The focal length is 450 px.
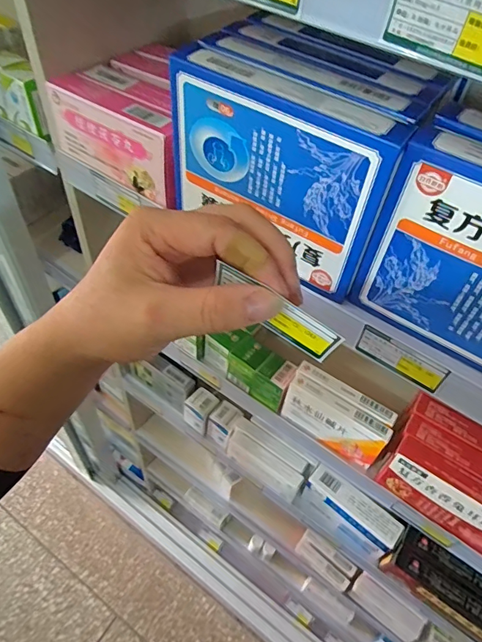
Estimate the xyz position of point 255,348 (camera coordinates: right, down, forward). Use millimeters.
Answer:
(18, 33, 545)

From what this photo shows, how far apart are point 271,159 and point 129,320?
0.571 feet

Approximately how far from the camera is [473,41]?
204mm

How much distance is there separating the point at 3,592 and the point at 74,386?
1291 mm

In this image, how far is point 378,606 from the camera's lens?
790mm

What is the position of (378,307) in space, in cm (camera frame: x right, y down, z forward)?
(11.1, -1.1, 36.5)

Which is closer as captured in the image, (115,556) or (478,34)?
(478,34)

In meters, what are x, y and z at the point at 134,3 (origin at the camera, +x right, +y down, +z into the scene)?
(-0.110, -0.328, 0.464)

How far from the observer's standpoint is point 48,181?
0.707m

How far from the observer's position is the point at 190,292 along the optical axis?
0.219 meters

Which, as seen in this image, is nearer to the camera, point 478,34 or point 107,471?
point 478,34

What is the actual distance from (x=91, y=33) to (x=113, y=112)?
0.378ft

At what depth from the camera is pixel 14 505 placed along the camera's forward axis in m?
1.382

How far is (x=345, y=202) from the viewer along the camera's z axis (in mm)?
309

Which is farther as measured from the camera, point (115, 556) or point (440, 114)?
point (115, 556)

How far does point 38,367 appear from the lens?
264mm

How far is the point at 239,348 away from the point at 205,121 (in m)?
0.291

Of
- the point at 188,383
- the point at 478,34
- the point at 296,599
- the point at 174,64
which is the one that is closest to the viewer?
the point at 478,34

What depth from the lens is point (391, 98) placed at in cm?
30.0

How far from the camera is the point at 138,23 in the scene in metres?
0.481

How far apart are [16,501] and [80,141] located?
4.248 feet

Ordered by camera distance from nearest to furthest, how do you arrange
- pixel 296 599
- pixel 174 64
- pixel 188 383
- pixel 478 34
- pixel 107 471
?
pixel 478 34, pixel 174 64, pixel 188 383, pixel 296 599, pixel 107 471

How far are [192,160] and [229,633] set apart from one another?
51.45 inches
